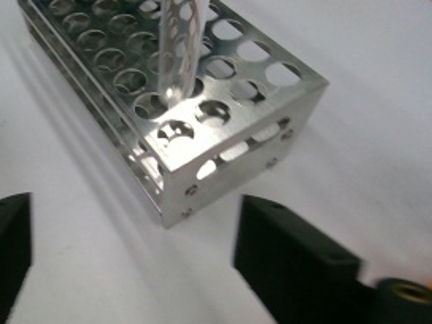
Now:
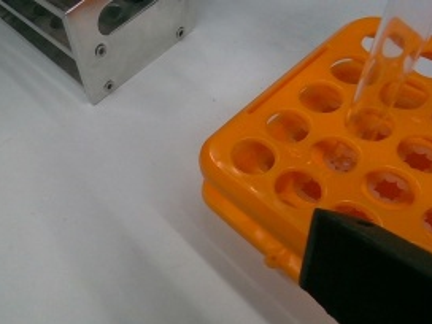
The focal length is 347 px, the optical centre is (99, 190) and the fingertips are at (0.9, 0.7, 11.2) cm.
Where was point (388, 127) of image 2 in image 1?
out of view
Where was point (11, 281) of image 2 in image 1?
out of view
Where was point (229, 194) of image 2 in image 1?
out of view
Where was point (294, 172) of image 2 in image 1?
out of view
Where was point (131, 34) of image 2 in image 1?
[225, 174]
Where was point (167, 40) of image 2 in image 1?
[256, 171]
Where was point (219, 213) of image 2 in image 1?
out of view
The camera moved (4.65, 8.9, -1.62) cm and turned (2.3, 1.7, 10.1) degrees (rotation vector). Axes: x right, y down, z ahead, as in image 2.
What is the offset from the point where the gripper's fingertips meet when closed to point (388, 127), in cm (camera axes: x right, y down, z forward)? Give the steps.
In image 1: out of view, so can't triangulate
Estimated depth ≈ 14.5 cm
Right of the camera = (x − centre x) × depth / focal length = (388 − 99) × 14.5 / 347 = 12.1 cm
Down from the camera = (y − centre y) × depth / focal length = (127 − 190) × 14.5 / 347 = -2.6 cm
From the fingertips = (right, down, depth) − fingertips = (12.1, -2.6, 14.5) − (0.9, 0.7, 11.2) = (11.2, -3.3, 3.3) cm
Between the fingers? no
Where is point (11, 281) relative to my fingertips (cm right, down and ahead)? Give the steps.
In image 1: out of view, so can't triangulate
Estimated depth ≈ 19.9 cm
Right of the camera = (x − centre x) × depth / focal length = (11 − 99) × 19.9 / 347 = -5.0 cm
Down from the camera = (y − centre y) × depth / focal length = (281 − 190) × 19.9 / 347 = 5.2 cm
From the fingertips = (right, down, depth) − fingertips = (-5.0, 5.2, 19.9) − (0.9, 0.7, 11.2) = (-5.9, 4.5, 8.7) cm
Between the fingers? no
